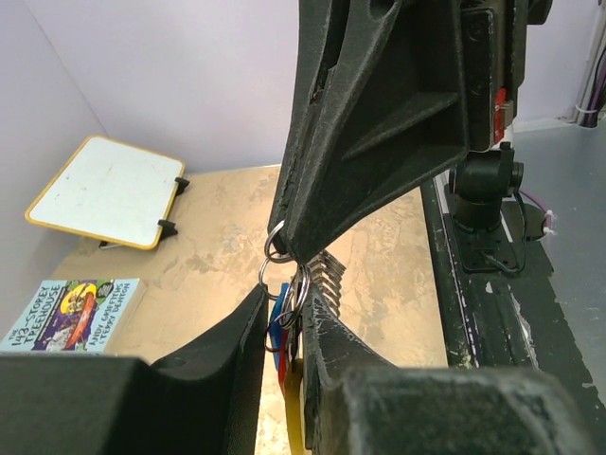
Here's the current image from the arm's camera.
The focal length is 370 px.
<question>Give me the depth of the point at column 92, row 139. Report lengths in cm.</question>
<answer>Roughly 79.7 cm from the viewpoint.</answer>
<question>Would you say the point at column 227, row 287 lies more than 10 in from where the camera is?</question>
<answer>Yes.</answer>
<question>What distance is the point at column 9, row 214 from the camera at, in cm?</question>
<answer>64.8 cm.</answer>
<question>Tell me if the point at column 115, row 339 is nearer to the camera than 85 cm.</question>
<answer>Yes.</answer>
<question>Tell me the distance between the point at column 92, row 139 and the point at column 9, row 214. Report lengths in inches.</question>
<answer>Close to 9.2 in.</answer>
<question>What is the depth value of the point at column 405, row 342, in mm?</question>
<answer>The camera is 467 mm from the point at column 405, row 342.</answer>
